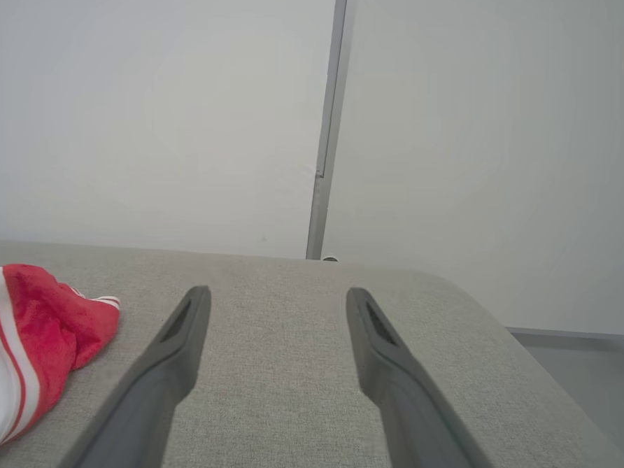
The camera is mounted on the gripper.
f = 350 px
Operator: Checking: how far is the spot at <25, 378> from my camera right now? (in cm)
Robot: about 21.0 centimetres
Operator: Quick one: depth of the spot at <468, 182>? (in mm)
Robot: about 748 millimetres
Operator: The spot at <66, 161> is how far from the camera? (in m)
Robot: about 0.619 metres
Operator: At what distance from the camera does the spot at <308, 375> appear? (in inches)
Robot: about 11.9 inches
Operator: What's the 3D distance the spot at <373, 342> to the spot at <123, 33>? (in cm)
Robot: about 68.4 centimetres
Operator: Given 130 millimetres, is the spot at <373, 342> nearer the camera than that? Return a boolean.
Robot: true
